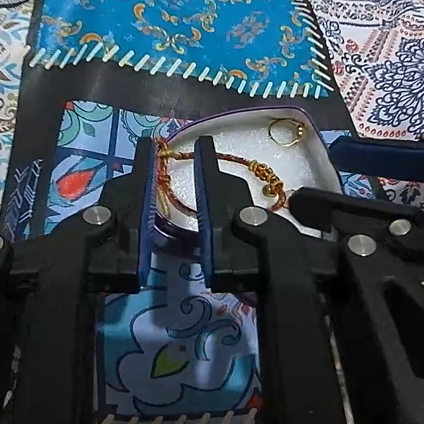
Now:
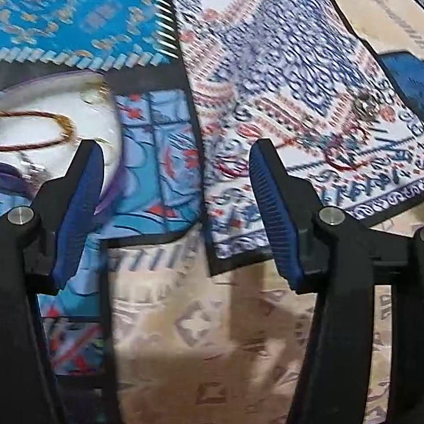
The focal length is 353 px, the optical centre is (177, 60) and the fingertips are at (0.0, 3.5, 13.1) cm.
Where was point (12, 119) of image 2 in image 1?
[184, 163]
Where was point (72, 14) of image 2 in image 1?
[213, 21]
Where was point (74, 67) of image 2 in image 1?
[236, 92]
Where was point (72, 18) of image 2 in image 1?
[213, 26]
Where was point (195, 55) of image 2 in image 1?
[350, 91]
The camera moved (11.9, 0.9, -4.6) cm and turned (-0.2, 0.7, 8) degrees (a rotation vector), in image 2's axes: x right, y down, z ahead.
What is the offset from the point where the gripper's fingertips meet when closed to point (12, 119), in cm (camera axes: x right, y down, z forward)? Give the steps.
In image 1: (184, 163)
Lens distortion: too large to triangulate
Estimated depth ≈ 20.8 cm
Right of the camera ≈ -10.6 cm
Down from the camera ≈ 3.9 cm
Offset = (right, down, depth) - fingertips = (-10.6, 3.9, 20.8) - (0.0, 3.5, 13.1) = (-10.6, 0.4, 7.7) cm
Between the fingers? no
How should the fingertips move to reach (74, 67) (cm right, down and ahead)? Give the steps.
In image 1: (236, 92)
Lens distortion: small
Corrected for the turn = (236, 92) rotated by (0.2, -0.7, -8) degrees = (235, 82)
Shift in x = 235 - 74 = 161 px
Pixels from centre = 235 - 177 = 58 px
Depth = (focal length × move right - pixels from centre × move ahead) / shift = (353 × 11.9 - 58 × (-4.6)) / 161 = (4200.7 - (-266.8)) / 161 = 4467.5 / 161 = 27.7 cm
Right of the camera ≈ -8.3 cm
Down from the camera ≈ 0.6 cm
Offset = (right, down, depth) - fingertips = (-8.3, 0.6, 27.7) - (0.0, 3.5, 13.1) = (-8.3, -2.9, 14.6) cm
Between the fingers? no
